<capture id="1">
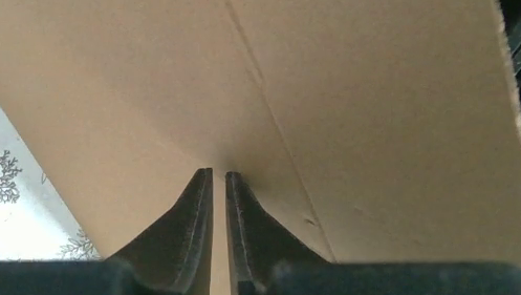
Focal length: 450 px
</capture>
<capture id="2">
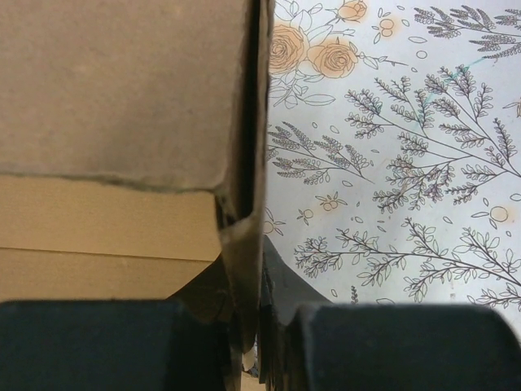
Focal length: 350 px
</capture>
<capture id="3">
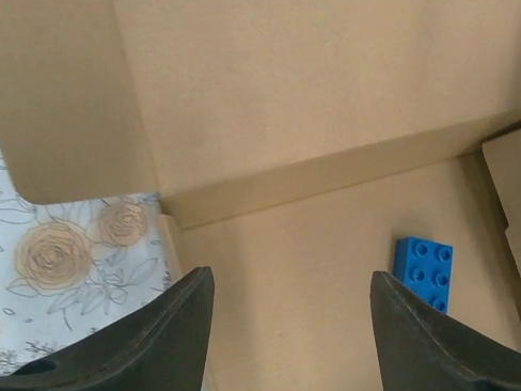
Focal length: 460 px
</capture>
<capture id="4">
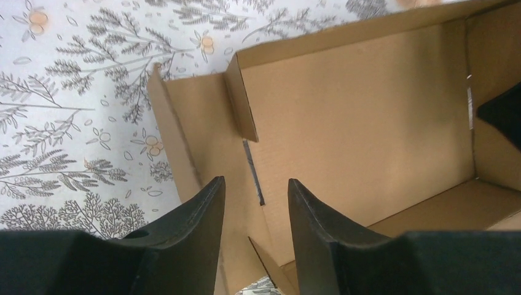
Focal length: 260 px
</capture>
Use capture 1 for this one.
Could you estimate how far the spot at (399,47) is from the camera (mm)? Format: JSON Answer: {"answer_mm": 87}
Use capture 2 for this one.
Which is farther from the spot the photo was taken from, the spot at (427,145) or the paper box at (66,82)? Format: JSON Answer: {"answer": "spot at (427,145)"}
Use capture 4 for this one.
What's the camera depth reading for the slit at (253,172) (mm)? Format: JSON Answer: {"answer_mm": 230}
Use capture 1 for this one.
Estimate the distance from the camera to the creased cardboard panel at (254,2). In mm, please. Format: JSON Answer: {"answer_mm": 99}
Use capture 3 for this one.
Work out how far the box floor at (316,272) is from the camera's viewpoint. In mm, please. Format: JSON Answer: {"answer_mm": 287}
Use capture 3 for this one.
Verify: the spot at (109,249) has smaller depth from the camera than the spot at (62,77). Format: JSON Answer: {"answer": false}
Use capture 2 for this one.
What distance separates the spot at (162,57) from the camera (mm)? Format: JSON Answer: {"answer_mm": 65}
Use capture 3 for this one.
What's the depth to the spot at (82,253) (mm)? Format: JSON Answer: {"answer_mm": 269}
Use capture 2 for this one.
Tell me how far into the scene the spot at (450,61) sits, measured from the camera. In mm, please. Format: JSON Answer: {"answer_mm": 227}
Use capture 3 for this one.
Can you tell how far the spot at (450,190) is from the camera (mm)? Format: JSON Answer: {"answer_mm": 318}
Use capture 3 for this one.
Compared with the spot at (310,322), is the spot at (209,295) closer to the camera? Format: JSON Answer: {"answer": true}
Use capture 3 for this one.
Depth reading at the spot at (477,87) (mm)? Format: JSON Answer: {"answer_mm": 258}
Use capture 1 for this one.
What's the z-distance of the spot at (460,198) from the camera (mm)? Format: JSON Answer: {"answer_mm": 101}
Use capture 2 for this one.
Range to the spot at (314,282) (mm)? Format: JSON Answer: {"answer_mm": 214}
